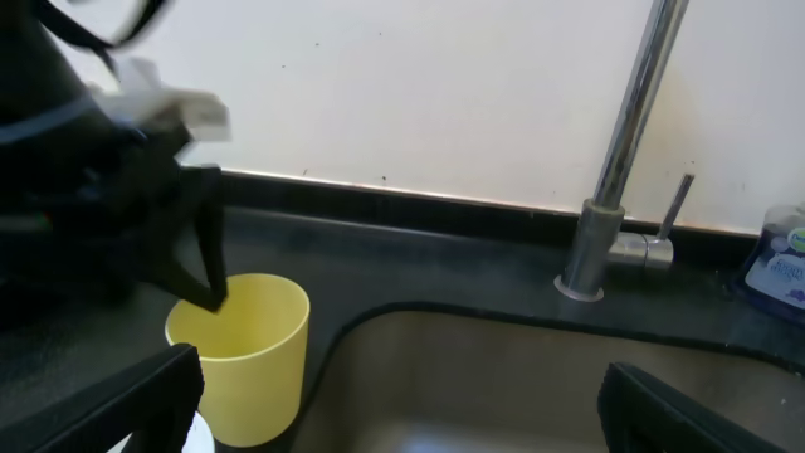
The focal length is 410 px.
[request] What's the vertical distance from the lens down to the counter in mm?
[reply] 241 mm
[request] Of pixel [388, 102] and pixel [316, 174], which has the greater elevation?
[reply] pixel [388, 102]
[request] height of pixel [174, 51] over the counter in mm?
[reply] 186 mm
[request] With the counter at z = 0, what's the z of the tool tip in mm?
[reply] 168 mm
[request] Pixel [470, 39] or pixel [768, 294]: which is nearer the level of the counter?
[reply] pixel [768, 294]
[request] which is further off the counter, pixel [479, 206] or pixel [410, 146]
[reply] pixel [410, 146]
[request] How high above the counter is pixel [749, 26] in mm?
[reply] 252 mm
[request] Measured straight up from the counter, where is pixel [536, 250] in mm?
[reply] 0 mm
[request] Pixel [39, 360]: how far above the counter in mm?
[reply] 0 mm
